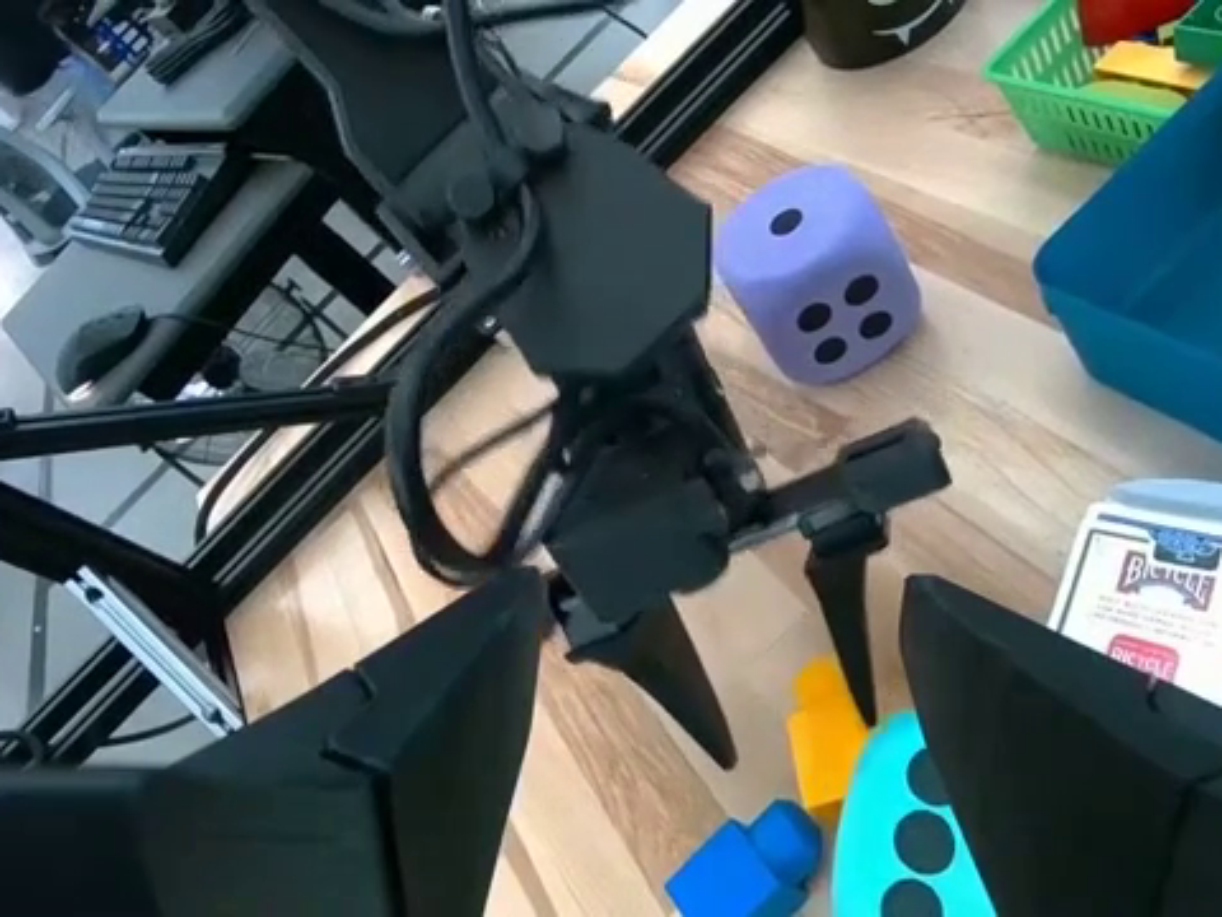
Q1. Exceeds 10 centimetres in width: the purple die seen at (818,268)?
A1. No.

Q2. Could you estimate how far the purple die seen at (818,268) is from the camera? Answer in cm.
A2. That's 38.0 centimetres.

